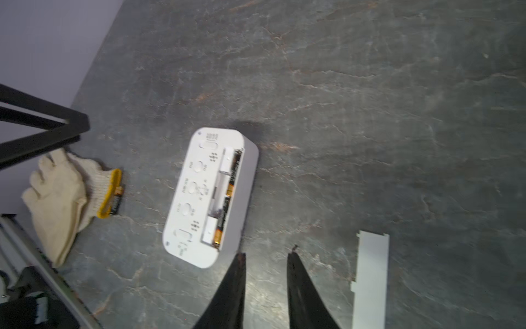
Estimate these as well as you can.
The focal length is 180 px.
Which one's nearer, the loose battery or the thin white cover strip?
thin white cover strip

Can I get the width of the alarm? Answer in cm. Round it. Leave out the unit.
9

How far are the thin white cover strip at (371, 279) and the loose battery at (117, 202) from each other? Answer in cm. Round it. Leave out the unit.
37

